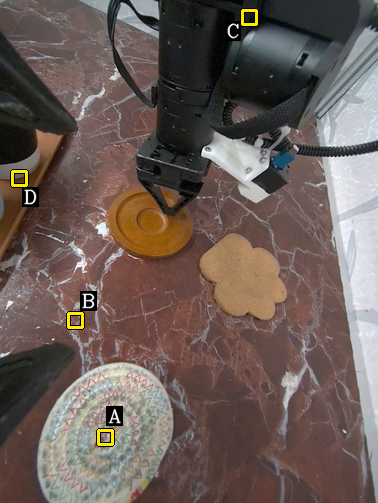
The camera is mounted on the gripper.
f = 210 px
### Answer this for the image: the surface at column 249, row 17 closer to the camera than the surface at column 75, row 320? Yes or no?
Yes.

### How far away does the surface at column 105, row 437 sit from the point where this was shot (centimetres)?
20.3

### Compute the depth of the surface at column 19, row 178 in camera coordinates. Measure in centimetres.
26.3

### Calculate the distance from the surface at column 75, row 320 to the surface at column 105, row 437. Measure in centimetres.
10.7

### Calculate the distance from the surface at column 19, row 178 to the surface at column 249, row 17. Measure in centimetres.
28.2

